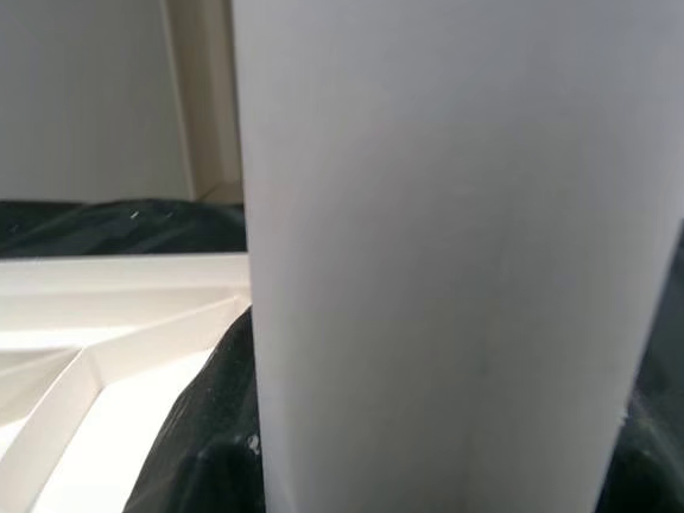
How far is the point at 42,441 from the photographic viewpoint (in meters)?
0.220

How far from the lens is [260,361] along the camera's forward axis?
0.200ft

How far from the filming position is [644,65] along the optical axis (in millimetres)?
44

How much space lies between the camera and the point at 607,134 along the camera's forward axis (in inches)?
1.79

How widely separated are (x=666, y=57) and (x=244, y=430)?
0.060 m

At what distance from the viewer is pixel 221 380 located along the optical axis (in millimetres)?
66

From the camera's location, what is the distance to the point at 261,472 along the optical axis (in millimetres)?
61

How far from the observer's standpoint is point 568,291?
5.1 centimetres

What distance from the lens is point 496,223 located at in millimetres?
48

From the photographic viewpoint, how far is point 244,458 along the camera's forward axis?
59mm

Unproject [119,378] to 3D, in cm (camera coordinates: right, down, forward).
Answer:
(-12.2, 6.7, 26.5)

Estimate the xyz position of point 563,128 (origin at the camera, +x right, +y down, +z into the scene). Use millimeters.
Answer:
(21, -12, 45)

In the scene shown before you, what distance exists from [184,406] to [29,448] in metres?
0.203

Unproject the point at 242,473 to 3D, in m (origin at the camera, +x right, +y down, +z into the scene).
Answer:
(-0.012, 0.027, 0.059)

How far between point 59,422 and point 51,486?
0.036 meters
